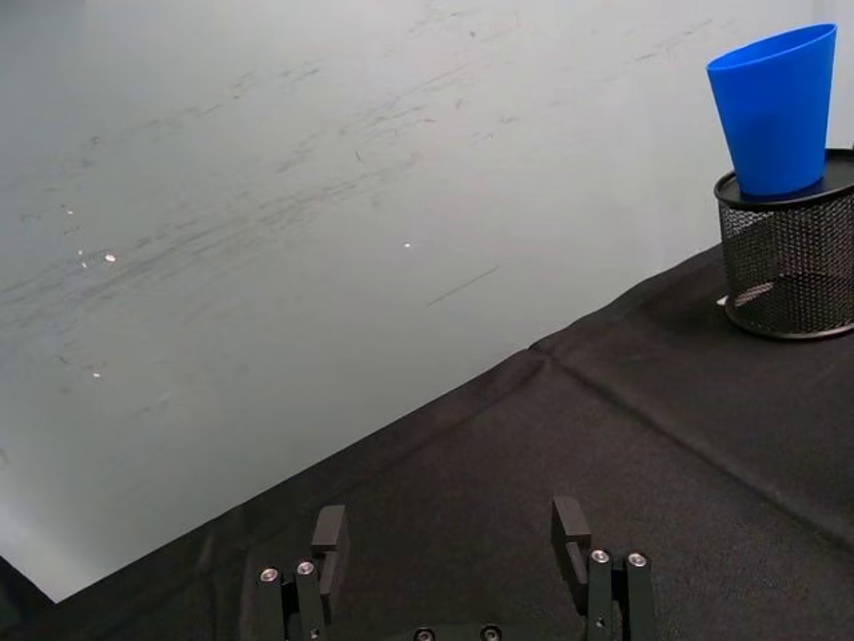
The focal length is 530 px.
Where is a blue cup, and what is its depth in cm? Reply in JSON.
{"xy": [769, 83], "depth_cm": 28.2}
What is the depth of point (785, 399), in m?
0.299
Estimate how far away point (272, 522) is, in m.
0.366
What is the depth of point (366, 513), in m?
0.342
